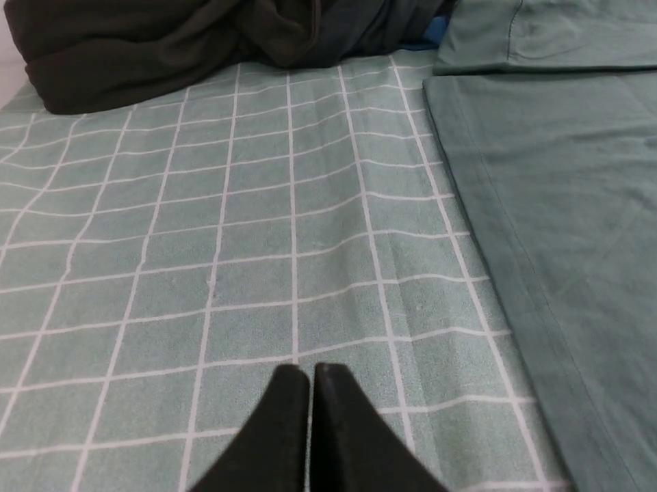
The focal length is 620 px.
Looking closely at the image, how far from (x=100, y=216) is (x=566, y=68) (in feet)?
1.195

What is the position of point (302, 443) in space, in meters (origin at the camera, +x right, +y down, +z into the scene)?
(-0.004, 0.028, 0.087)

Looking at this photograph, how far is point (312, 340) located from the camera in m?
0.304

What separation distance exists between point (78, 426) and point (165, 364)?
48mm

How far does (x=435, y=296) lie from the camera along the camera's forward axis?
31.9 cm

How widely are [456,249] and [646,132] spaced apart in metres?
0.167

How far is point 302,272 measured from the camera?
347 mm

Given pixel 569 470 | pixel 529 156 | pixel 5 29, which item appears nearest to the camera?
pixel 569 470

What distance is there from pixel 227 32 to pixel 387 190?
27.3 centimetres

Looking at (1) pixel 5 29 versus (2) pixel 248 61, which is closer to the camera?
(2) pixel 248 61

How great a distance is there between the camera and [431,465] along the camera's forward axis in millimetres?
245

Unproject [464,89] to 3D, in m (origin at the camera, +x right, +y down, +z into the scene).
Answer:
(0.105, -0.122, 0.488)

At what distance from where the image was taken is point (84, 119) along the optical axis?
54.8 cm

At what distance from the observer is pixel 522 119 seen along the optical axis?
442 mm

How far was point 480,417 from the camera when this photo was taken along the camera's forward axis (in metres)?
0.260

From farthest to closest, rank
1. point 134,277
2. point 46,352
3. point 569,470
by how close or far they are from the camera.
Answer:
1. point 134,277
2. point 46,352
3. point 569,470

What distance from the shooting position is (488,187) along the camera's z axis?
1.271 feet

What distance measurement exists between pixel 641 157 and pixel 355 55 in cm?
27.9

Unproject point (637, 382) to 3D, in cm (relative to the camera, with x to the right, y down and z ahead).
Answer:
(12.9, 5.7, 26.6)

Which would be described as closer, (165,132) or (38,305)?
(38,305)

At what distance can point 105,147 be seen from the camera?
19.69 inches

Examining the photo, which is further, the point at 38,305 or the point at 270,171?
the point at 270,171

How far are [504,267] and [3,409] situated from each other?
0.262 metres
